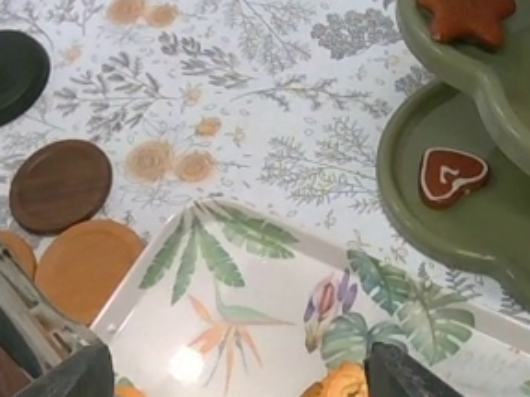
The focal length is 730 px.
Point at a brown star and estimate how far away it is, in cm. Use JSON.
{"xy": [468, 11], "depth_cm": 37.2}
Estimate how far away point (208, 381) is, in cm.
48.2
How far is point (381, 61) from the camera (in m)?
0.574
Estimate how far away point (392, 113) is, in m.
0.550
